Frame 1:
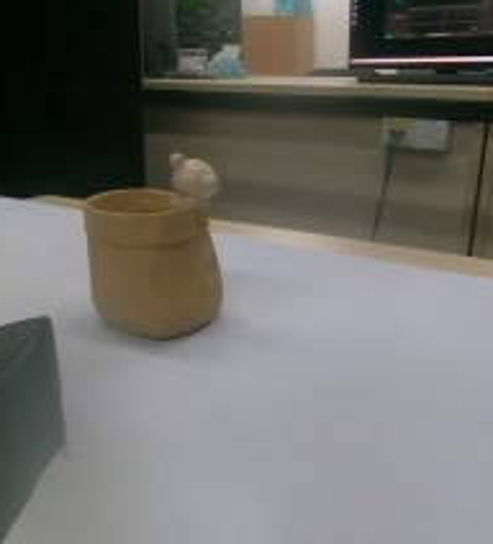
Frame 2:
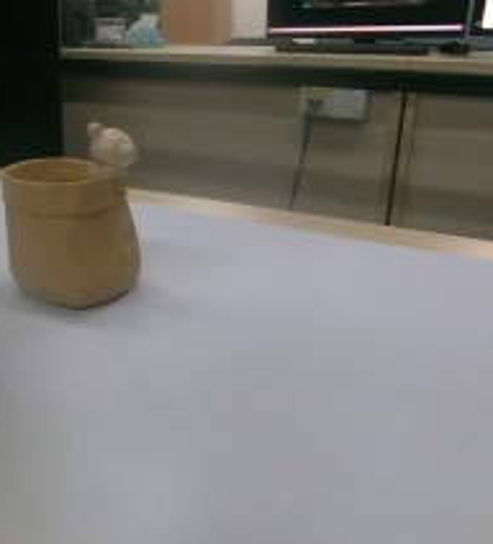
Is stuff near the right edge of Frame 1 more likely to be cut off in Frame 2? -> No.
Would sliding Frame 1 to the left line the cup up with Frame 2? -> Yes.
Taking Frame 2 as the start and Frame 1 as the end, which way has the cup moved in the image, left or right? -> Right.
